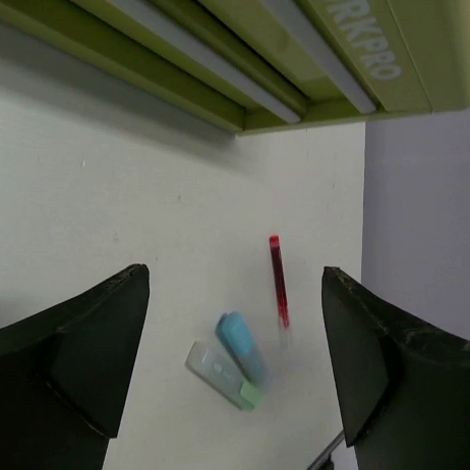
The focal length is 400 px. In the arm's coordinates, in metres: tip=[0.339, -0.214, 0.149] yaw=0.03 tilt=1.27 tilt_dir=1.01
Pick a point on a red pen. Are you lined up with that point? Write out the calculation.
Red pen: pixel (274, 241)
Spot straight below the gripper: (26, 264)
Error right in the picture ~ 0.278 m
Error up in the picture ~ 0.013 m
Picture right, in the arm's axes = (cos(yaw), sin(yaw)) = (cos(0.03), sin(0.03)) = (1.000, 0.030)
Picture up, in the arm's axes = (-sin(yaw), cos(yaw)) = (-0.030, 1.000)
Move = error right * picture right + error up * picture up = 0.278 * (1.000, 0.030) + 0.013 * (-0.030, 1.000) = (0.278, 0.021) m
Goal = tip + move = (0.339, -0.214) + (0.278, 0.021) = (0.617, -0.193) m
Length of the move = sqrt(0.278**2 + 0.021**2) = 0.279 m
Lined up (within 0.02 m)? 0.279 >= 0.02, so no
